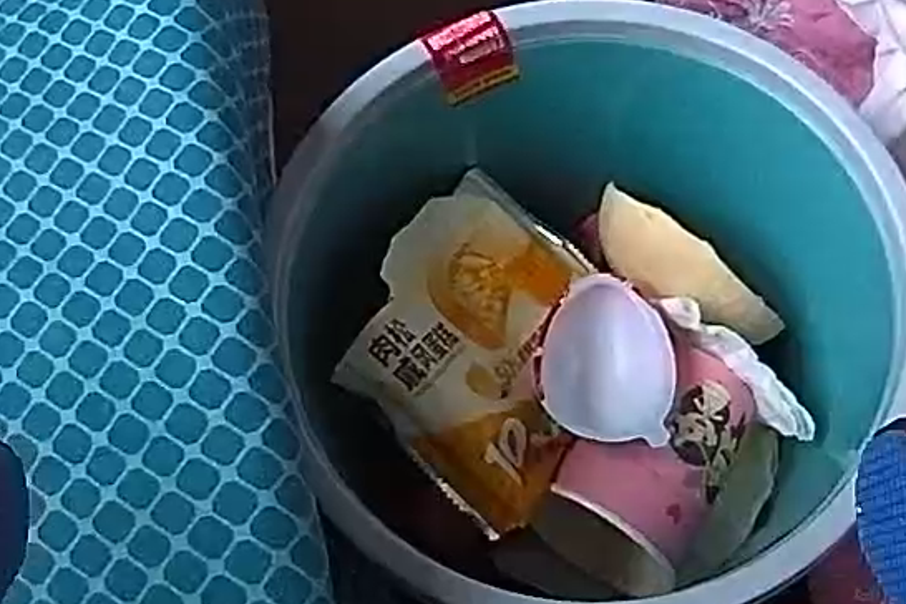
To widen the gap between the pink paper cup at (x=652, y=495) and the orange snack wrapper at (x=462, y=345) by moving only the orange snack wrapper at (x=462, y=345), should it be shoved right or left in the image? -> Left
Compared with the spot now at the image centre, does the pink paper cup at (x=652, y=495) slip out of the picture earlier or later when the camera turns left? -> Earlier
To centre the white plastic spoon at (x=606, y=365), which direction would be productive to pan, right or left? -> Right
If this photo were printed as a transparency, would the teal-patterned cushion at (x=63, y=146) appear on the right or left when viewed face-down? -> Right
For someone facing the lens head-on, which arm, left or right, could reach the white plastic spoon at (x=606, y=365) without crossing their body? -> Left
If the photo were flipped upside down, which of the pink paper cup at (x=652, y=495) or the orange snack wrapper at (x=462, y=345) would end up nearer the top edge? -> The pink paper cup
